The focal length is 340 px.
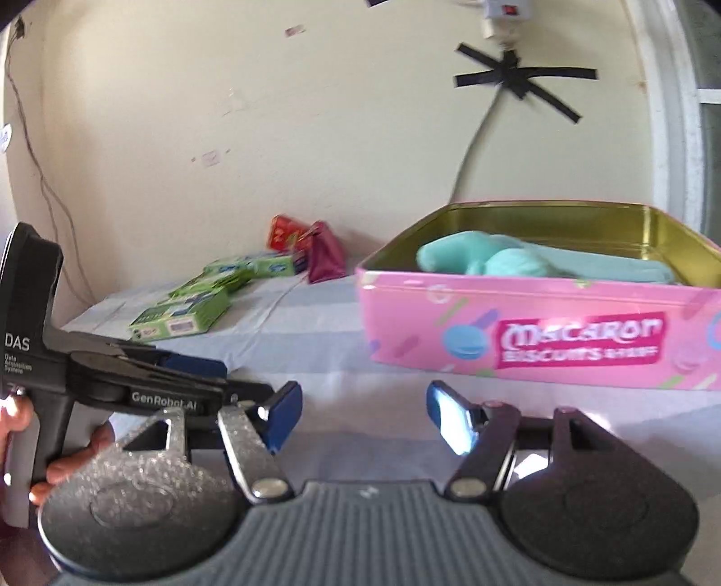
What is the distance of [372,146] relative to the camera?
0.45 metres

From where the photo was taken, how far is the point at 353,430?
191 millimetres

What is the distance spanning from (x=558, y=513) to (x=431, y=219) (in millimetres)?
367

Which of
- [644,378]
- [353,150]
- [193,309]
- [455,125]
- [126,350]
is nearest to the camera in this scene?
[644,378]

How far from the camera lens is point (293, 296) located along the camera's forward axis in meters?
0.40

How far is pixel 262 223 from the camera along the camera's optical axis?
0.54m

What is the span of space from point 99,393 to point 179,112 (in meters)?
0.55

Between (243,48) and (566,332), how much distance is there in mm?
580

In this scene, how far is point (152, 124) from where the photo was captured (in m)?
0.47

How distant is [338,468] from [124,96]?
76.1 centimetres

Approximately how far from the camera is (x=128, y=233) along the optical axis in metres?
0.59

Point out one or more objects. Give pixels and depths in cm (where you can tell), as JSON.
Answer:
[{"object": "striped cloth", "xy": [314, 333], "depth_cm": 30.8}, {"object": "cable", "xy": [471, 148]}, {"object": "scuffed cream wall", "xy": [271, 135], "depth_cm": 46.0}]

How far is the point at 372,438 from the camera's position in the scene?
184 millimetres

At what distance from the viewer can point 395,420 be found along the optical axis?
19.4 cm

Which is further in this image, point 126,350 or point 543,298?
point 126,350

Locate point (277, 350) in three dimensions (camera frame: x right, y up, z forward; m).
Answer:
(-0.082, -0.036, 0.291)

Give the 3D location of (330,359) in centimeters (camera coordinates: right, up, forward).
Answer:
(-3.2, -3.9, 26.6)

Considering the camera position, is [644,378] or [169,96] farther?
[169,96]
